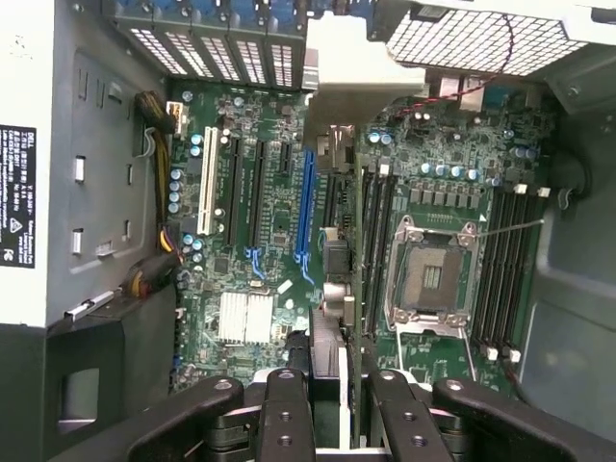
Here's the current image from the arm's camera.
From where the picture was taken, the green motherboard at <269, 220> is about 32.1 cm away.
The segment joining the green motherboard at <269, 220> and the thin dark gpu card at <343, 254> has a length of 19.7 cm.
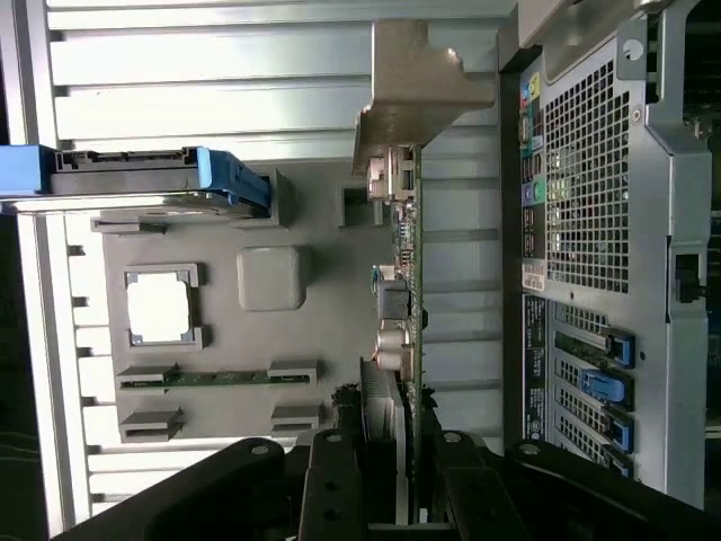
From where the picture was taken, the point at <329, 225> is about 33.6 cm away.
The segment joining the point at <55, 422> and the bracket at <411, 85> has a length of 39.9 cm.
